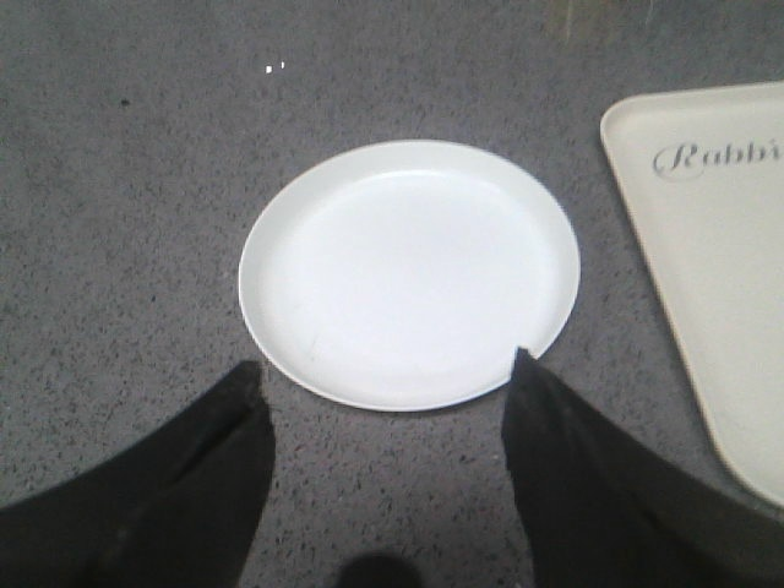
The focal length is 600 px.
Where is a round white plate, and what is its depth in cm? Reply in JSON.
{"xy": [409, 262], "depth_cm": 34.9}
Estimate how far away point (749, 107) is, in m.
0.389
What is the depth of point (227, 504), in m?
0.089
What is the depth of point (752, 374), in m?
0.282
